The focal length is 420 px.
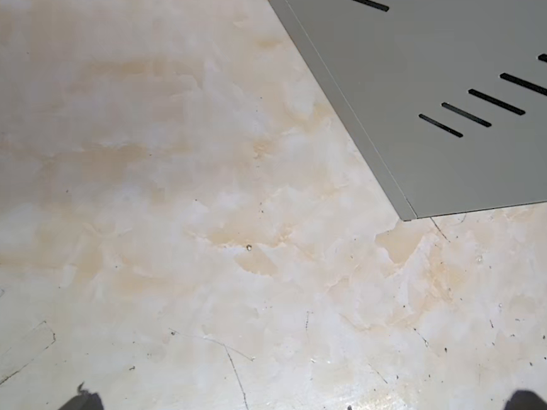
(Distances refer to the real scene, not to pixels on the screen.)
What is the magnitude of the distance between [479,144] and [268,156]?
135 mm

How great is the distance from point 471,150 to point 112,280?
0.216 m

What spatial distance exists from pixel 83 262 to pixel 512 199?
24.2 cm

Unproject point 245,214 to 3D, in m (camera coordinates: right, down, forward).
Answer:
(-0.017, 0.005, 0.283)

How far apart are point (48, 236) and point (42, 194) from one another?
0.023 m

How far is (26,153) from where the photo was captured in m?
0.246

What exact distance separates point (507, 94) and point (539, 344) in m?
0.257

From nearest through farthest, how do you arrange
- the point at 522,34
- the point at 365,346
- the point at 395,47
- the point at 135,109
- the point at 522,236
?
1. the point at 522,34
2. the point at 395,47
3. the point at 135,109
4. the point at 365,346
5. the point at 522,236

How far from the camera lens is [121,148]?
0.860 feet

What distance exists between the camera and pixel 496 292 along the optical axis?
0.344 m

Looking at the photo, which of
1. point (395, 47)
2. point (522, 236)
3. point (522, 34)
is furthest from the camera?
point (522, 236)

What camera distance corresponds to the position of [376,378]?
0.302m

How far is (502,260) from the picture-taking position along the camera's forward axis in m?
0.350

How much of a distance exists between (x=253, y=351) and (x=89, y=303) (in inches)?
4.00

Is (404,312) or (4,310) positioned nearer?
(4,310)

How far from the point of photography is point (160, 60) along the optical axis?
0.274m

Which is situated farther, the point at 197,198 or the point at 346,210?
the point at 346,210

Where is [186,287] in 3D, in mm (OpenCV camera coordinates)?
(-52, 46, 267)

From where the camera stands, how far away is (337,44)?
0.878 ft

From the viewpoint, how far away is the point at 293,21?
291 mm

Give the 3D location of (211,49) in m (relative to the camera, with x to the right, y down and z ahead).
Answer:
(-0.041, -0.100, 0.286)

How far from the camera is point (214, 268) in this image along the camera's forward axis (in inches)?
10.76
